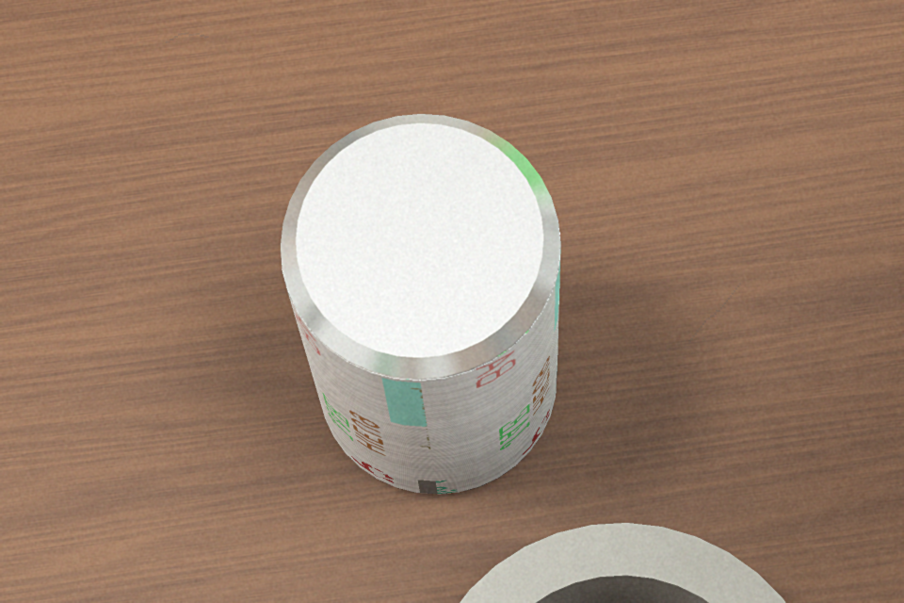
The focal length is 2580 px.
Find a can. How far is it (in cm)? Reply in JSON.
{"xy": [427, 300], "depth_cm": 60.0}
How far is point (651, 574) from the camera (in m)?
0.654
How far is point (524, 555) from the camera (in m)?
0.656
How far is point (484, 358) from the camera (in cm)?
59.9
